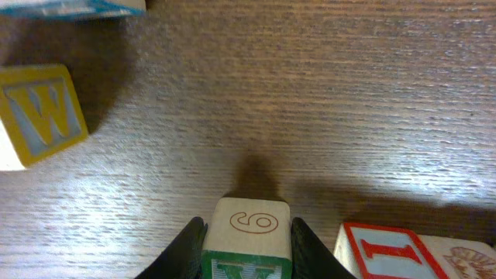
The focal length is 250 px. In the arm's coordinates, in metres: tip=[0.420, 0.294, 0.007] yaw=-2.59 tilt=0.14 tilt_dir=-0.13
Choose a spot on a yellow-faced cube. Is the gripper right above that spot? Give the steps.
Yellow-faced cube: at (42, 120)
Spot straight below the gripper: (245, 230)
Gap right in the image ~ -0.067 m
Gap up in the image ~ 0.041 m
Image right, in the arm's axes = (cos(yaw), sin(yaw)) = (cos(-2.59), sin(-2.59)) = (-0.852, -0.524)
Image up, in the arm's axes = (-sin(yaw), cos(yaw)) = (0.524, -0.852)
Move = gap right * image right + gap up * image up = -0.067 * (-0.852, -0.524) + 0.041 * (0.524, -0.852) = (0.079, 0.000) m
Goal = tip + move = (0.420, 0.294) + (0.079, 0.000) = (0.499, 0.294) m
Length of the move = sqrt(0.079**2 + 0.000**2) = 0.079 m
Lined up (within 0.02 m)? 0.079 >= 0.02, so no
